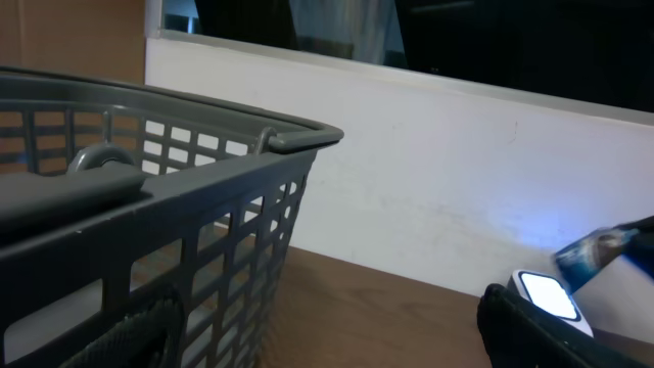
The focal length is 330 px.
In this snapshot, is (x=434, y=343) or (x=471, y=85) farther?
(x=471, y=85)

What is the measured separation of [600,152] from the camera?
0.53 metres

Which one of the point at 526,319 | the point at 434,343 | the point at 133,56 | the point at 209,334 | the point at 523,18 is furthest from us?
the point at 133,56

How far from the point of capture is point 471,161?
0.57 m

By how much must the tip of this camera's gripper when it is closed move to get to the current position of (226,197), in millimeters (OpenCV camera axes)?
(-38, -29, 30)

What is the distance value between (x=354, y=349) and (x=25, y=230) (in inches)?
17.02

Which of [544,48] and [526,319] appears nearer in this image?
[526,319]

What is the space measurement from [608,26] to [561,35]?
6.5cm

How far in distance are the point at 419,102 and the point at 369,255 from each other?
30.0 centimetres

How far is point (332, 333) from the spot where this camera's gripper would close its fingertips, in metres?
0.39

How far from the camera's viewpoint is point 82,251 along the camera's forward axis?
0.07 meters

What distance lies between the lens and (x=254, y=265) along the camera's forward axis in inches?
8.52

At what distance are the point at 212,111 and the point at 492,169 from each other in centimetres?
46.2

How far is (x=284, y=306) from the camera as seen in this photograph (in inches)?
19.20

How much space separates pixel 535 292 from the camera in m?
0.51

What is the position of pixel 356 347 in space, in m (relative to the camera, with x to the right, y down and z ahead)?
(0.035, 0.213, 0.433)

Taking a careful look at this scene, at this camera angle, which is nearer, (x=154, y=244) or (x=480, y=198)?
(x=154, y=244)

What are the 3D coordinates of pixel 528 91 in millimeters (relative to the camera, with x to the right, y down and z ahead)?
(343, -159, 567)

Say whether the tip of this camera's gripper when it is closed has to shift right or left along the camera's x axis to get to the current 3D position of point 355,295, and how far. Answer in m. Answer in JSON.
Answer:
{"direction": "right", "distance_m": 0.043}

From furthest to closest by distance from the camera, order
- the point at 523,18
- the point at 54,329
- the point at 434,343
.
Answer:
the point at 523,18
the point at 434,343
the point at 54,329

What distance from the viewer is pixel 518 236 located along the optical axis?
584 millimetres

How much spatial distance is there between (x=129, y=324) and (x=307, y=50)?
2.069 feet

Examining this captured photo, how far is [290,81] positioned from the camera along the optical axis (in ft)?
2.00

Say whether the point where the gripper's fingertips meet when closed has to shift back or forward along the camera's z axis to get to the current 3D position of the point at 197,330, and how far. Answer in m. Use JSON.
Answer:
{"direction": "forward", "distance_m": 0.072}

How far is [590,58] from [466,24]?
206 mm

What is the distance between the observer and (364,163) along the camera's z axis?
614 mm

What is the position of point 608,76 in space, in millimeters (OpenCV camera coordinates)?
(458, -177, 540)
